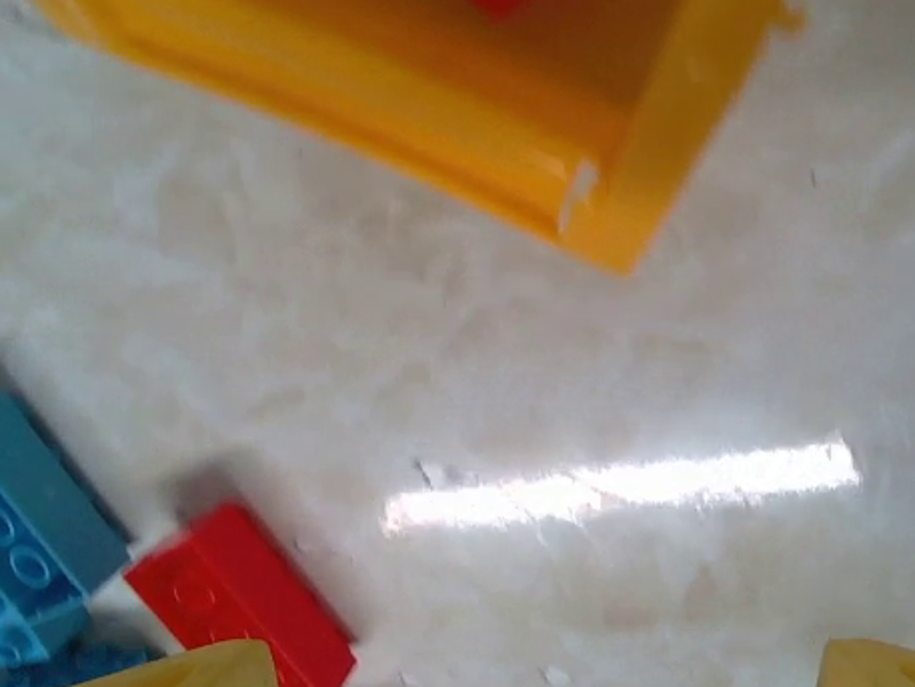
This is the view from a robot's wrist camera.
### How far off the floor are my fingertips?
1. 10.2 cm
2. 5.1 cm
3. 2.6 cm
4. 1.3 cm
1.

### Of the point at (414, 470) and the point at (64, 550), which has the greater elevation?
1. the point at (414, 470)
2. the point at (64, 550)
2.

